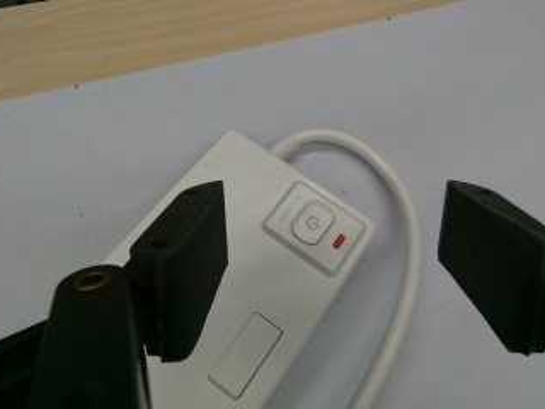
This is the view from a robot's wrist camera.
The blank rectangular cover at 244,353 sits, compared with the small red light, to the left in the photo.
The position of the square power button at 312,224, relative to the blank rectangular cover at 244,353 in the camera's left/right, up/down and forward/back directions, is 1 in to the right, 2 in up and 1 in forward.
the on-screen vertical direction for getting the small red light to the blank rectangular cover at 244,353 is down
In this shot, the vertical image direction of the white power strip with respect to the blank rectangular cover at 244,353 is up.
